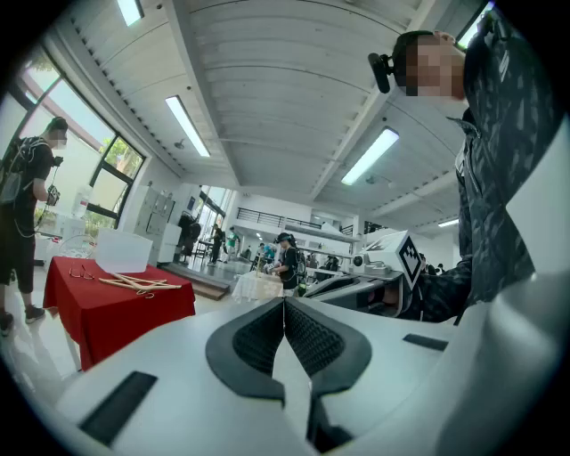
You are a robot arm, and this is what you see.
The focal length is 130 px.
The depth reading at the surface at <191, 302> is 2.9 feet.
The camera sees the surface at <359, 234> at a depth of 11.4 feet.
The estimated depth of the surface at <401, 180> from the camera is 7.1 feet.
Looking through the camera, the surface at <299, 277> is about 7.1 feet away.
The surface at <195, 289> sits 8.4 feet from the camera.
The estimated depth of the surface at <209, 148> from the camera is 7.8 feet.
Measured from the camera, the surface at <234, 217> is 15.4 feet away.
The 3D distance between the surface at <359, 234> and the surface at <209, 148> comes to 13.9 feet.
